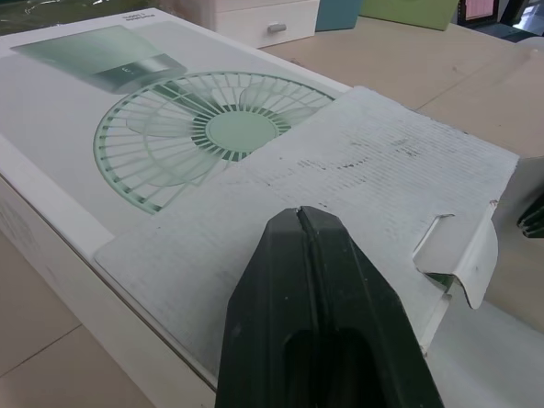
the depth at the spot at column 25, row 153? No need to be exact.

around 129 mm

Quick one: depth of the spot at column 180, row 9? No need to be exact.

around 411 mm

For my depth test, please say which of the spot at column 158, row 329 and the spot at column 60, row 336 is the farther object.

the spot at column 60, row 336

